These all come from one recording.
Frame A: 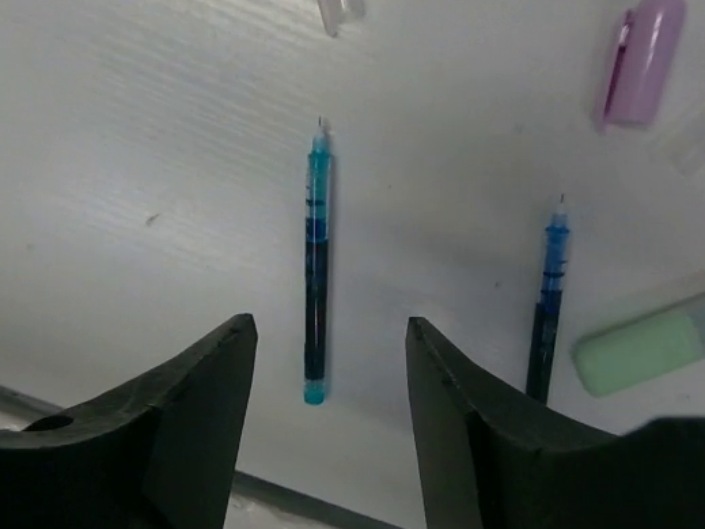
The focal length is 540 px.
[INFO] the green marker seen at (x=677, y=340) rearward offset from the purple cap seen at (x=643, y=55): 3.6cm
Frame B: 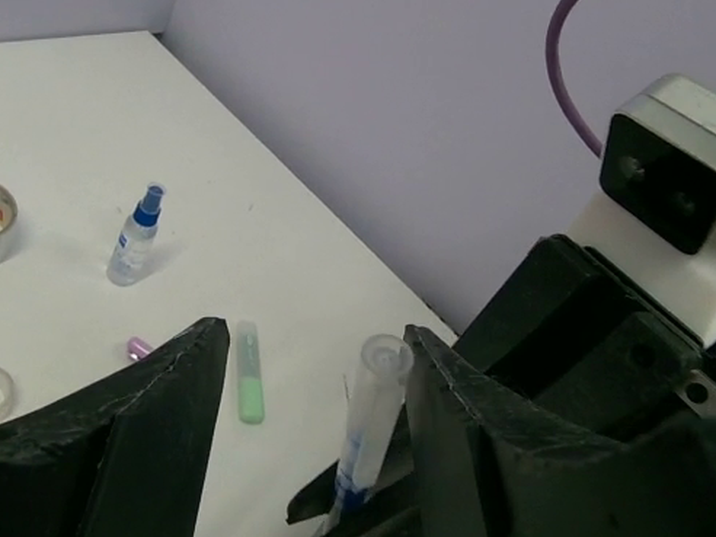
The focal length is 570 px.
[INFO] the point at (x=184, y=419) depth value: 11.0cm
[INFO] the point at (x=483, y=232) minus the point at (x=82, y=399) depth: 70.8cm
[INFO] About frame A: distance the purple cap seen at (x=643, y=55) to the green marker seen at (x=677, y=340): 10.9cm
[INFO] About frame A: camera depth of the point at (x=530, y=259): 21.5cm
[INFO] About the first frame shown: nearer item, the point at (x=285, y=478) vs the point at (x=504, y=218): the point at (x=504, y=218)
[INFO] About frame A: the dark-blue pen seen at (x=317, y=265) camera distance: 21.8cm
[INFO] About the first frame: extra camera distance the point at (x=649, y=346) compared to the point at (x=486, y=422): 13.5cm
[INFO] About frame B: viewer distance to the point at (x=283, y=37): 83.4cm
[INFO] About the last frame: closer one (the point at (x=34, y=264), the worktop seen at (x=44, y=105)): the point at (x=34, y=264)
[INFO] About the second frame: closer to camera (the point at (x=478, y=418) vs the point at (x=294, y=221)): the point at (x=478, y=418)
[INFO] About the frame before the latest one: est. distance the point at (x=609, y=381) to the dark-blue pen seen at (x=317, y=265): 12.7cm
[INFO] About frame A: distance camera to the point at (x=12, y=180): 21.9cm
